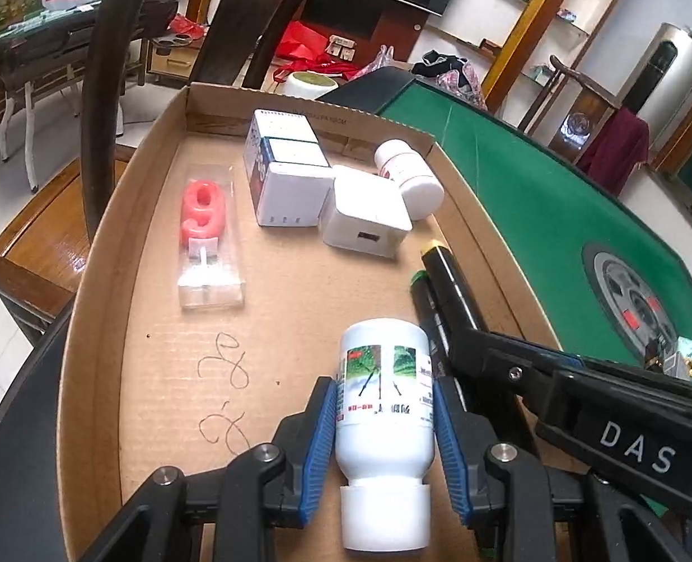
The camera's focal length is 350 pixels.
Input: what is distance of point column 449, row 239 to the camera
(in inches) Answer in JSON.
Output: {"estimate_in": 9.4}
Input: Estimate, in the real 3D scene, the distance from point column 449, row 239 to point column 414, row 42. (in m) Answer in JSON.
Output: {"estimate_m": 2.157}
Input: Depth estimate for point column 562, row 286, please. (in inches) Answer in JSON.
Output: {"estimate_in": 10.6}
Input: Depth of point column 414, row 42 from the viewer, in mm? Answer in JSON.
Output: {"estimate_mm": 1769}
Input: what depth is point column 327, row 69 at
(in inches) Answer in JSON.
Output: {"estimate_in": 69.9}
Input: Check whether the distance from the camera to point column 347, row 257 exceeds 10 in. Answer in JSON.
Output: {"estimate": false}
